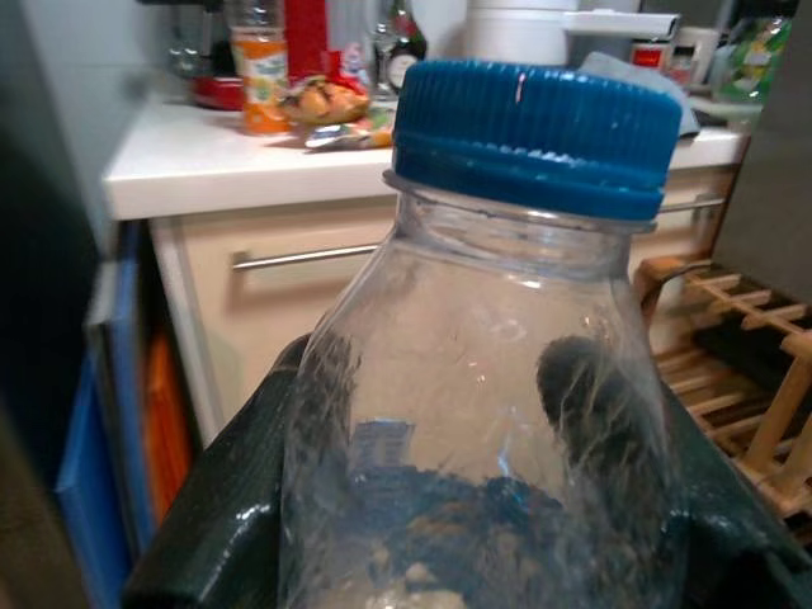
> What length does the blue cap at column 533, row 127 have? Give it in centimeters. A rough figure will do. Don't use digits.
three centimetres
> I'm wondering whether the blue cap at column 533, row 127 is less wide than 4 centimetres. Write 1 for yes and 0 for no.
1
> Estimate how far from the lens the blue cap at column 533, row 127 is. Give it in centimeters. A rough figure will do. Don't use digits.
six centimetres
